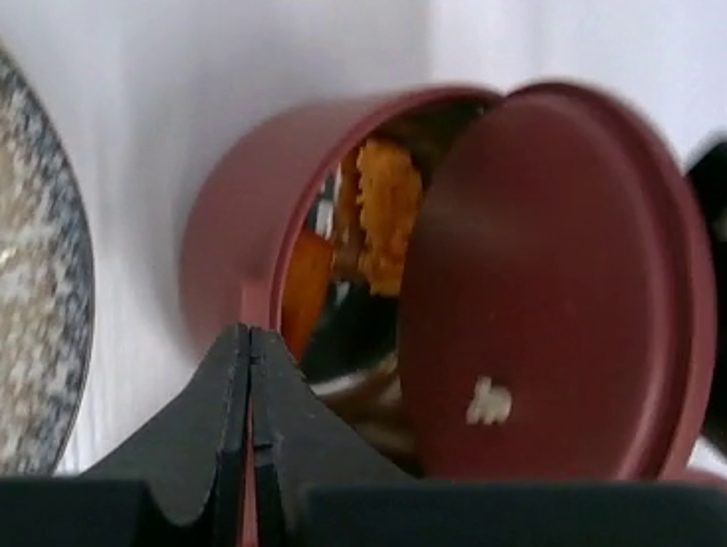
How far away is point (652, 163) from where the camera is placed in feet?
0.690

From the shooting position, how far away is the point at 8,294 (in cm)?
25.9

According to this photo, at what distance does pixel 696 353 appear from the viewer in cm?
19.8

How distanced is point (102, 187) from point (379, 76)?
0.444 feet

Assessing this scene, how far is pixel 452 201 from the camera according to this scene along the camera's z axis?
0.885 ft

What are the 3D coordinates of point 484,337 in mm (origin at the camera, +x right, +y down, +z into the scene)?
(38, 20, 256)

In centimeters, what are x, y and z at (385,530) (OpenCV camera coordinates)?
(0.1, 1.1, 3.3)

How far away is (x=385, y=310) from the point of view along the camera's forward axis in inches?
13.45

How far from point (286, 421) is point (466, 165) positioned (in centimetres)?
18.0

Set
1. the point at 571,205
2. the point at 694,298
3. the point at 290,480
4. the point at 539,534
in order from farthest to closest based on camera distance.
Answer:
the point at 571,205, the point at 694,298, the point at 290,480, the point at 539,534

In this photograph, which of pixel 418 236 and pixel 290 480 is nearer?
pixel 290 480

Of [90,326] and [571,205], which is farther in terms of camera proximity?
[90,326]

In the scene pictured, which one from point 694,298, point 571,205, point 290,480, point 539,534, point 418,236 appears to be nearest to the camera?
point 539,534

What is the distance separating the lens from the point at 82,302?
0.263 metres

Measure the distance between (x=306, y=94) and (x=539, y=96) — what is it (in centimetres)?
12.2

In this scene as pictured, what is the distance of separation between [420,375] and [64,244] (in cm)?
13.5

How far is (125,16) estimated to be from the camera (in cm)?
27.7

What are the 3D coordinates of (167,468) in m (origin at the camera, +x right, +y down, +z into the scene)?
(-0.021, 0.021, 0.080)

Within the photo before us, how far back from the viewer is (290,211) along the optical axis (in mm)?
212

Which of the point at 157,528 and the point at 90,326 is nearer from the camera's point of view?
the point at 157,528

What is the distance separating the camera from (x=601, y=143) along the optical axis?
218mm

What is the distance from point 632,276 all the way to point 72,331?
7.18 inches

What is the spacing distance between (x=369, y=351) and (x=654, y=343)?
0.510 feet
